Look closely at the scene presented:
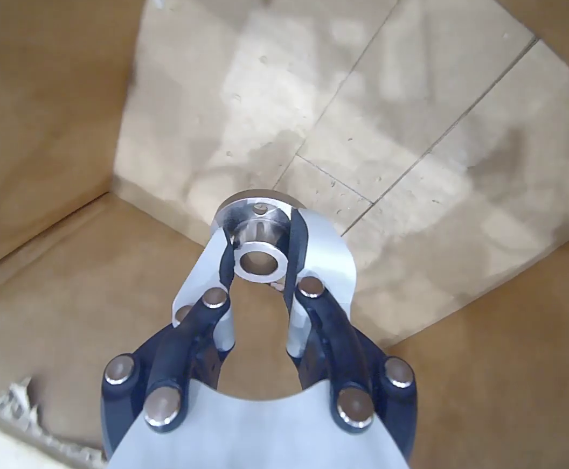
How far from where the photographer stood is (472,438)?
153 millimetres

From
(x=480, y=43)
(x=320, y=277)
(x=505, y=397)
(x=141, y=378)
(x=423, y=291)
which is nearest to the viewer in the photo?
(x=141, y=378)

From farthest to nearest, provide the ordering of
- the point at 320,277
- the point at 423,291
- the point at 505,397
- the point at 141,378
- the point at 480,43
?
the point at 423,291 → the point at 505,397 → the point at 480,43 → the point at 320,277 → the point at 141,378

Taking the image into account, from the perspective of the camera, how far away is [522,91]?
127 mm

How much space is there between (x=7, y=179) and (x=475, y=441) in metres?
0.28

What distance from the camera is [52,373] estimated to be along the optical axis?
0.12 m

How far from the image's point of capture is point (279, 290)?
0.771 ft

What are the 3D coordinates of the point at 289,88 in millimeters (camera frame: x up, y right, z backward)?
(83, 2, -144)

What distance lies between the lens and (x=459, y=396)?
174 mm

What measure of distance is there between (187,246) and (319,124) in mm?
139

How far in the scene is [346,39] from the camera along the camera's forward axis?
0.417 ft

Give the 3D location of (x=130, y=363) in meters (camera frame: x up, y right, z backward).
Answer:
(-0.036, -0.042, -0.069)

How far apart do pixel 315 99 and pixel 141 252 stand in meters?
0.16

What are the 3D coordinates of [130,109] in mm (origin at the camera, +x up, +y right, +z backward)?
(84, -106, -164)

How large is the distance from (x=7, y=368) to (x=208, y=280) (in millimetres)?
111

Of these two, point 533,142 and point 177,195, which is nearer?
point 533,142

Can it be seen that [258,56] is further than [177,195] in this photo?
No

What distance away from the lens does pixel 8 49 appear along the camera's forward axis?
76 mm

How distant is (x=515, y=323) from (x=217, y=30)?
10.03 inches

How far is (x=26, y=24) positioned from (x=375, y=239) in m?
0.21

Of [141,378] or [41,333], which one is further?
[41,333]

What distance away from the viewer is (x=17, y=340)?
117 millimetres

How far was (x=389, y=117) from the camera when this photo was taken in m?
0.15
